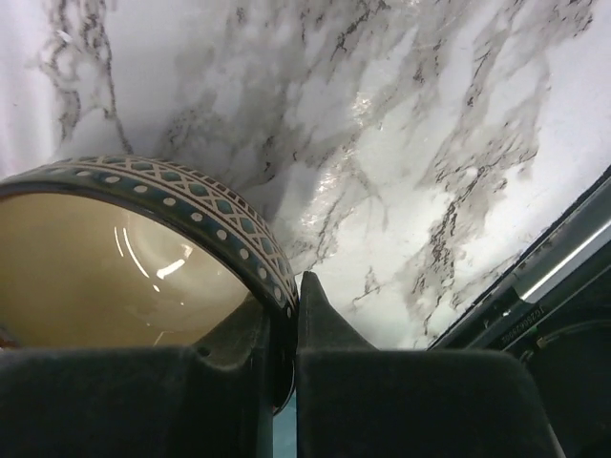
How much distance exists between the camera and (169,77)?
12.8 cm

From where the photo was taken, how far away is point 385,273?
0.190 m

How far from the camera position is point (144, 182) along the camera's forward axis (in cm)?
9.1

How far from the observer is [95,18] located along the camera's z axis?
0.116 meters

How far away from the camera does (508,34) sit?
120 mm

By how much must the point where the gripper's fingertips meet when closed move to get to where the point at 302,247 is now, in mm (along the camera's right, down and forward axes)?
(3, -12, 29)

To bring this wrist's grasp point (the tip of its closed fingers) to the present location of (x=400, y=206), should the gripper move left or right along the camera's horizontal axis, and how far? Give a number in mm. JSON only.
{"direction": "right", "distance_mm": 46}

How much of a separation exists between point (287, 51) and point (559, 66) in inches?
3.66

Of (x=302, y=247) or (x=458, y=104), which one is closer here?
(x=458, y=104)

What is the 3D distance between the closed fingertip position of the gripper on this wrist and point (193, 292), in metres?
0.049

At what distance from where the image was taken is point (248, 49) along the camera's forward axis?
123mm

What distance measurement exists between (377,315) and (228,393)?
0.175 metres

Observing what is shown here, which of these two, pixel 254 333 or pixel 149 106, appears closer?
pixel 254 333

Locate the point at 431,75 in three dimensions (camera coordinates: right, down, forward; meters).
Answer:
(0.042, -0.053, 0.128)

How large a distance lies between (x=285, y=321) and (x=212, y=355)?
0.030m

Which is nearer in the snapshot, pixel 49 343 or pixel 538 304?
pixel 49 343

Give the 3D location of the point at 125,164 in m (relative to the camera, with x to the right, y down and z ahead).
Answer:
(-0.047, -0.017, 0.096)

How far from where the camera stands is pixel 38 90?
0.130m

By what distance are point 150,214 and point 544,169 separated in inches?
5.92

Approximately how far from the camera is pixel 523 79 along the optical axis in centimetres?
12.9

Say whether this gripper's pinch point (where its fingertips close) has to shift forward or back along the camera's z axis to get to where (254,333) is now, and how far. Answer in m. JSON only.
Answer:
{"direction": "back", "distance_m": 0.063}

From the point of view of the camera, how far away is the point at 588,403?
0.173 meters

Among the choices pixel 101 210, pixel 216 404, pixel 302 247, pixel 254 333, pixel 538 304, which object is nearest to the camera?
pixel 216 404

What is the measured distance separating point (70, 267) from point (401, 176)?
0.450ft

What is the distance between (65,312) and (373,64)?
0.492 ft

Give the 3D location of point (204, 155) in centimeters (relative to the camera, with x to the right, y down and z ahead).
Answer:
(-4.1, -3.0, 14.7)

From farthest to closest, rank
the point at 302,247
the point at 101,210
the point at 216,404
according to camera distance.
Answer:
the point at 302,247, the point at 101,210, the point at 216,404
